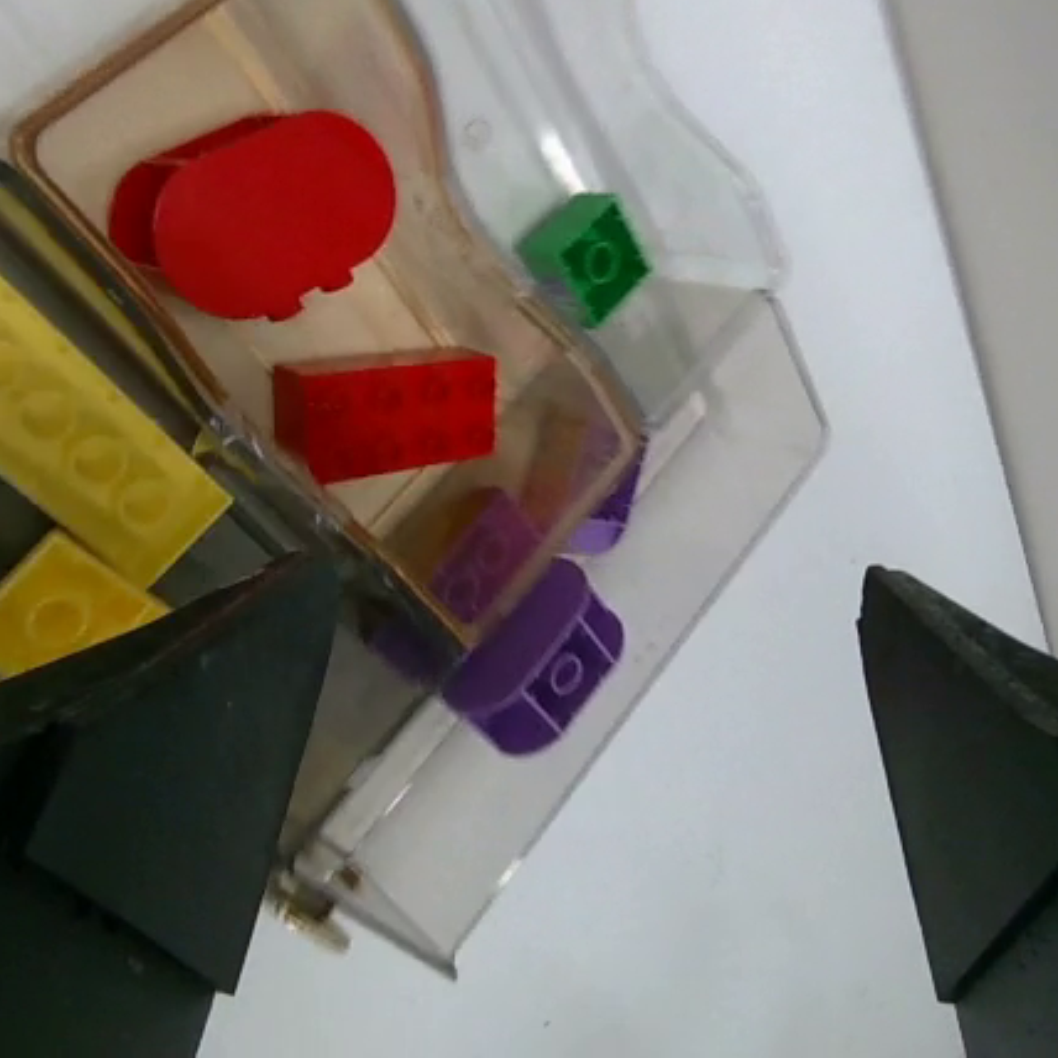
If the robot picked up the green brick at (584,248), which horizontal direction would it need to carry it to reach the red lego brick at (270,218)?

Left.

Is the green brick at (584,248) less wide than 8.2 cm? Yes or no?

Yes.

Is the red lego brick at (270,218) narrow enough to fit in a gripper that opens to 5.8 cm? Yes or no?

Yes.

